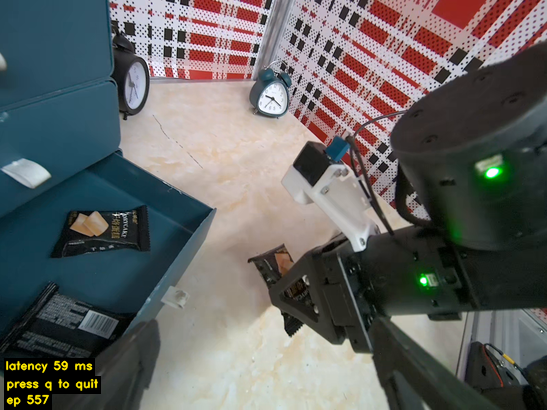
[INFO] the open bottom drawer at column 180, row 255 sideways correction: 76 millimeters left
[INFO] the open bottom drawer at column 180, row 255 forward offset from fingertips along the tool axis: 108 millimeters
